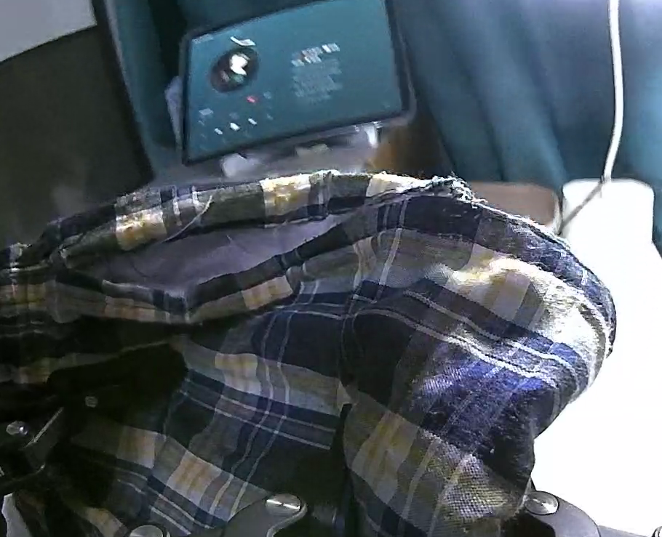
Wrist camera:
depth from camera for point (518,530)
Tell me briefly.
Depth: 68 mm.

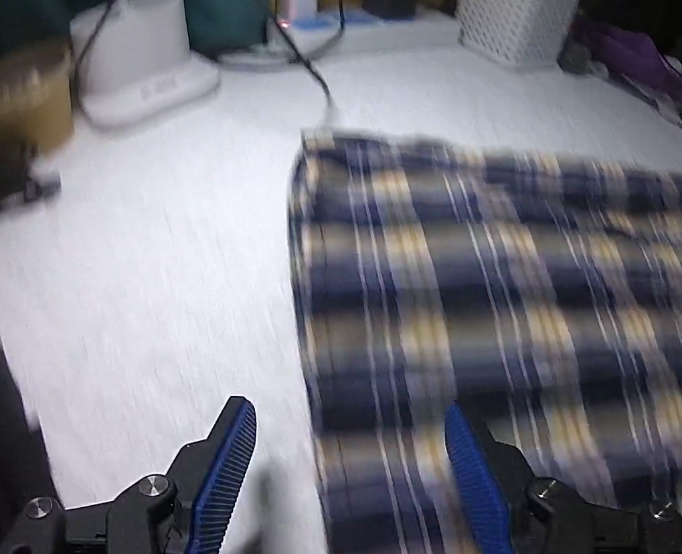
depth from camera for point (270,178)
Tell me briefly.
Depth: 219 mm.

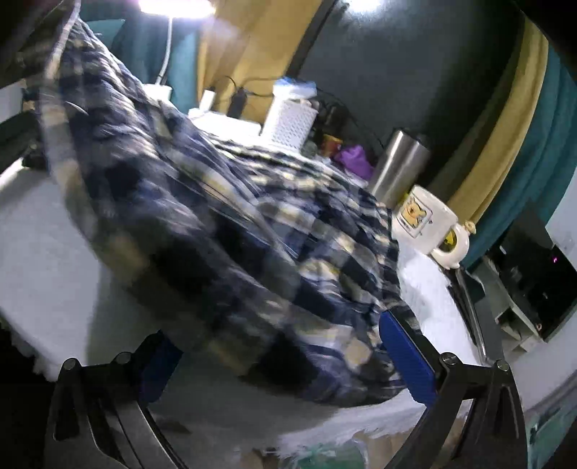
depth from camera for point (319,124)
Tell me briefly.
Depth: 551 mm.

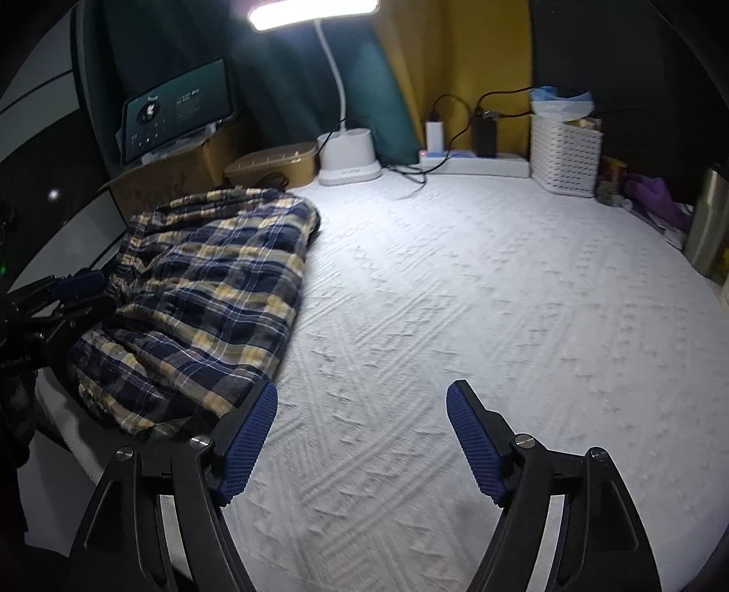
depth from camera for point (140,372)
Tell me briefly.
Depth: 156 mm.

